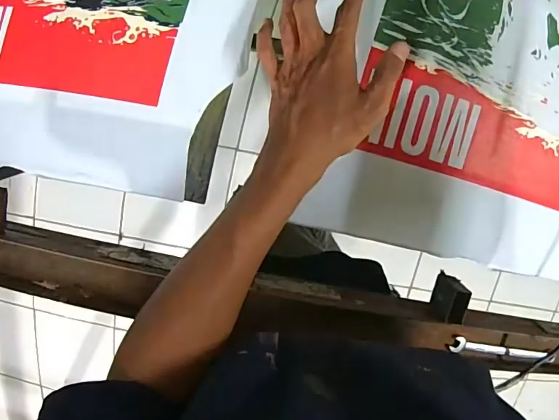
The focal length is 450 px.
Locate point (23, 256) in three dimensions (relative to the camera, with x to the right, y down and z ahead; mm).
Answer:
(-261, 37, 396)

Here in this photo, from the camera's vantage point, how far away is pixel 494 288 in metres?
1.317

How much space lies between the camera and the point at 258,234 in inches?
12.86

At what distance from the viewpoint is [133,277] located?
40.2cm

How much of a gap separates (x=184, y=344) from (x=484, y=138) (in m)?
0.339

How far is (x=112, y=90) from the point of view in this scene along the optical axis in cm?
39.0

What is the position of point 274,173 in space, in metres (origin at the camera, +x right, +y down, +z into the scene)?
(-0.004, -0.027, 0.331)

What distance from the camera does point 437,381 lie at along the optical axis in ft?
0.876

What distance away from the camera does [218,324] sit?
30.9 cm

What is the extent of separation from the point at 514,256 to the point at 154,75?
1.369 feet

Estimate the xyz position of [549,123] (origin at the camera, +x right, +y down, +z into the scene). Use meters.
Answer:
(0.282, -0.101, 0.410)

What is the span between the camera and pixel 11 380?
1.324 metres

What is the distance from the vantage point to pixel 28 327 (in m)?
1.281

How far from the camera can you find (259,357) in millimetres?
290

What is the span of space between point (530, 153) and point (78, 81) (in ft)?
1.513
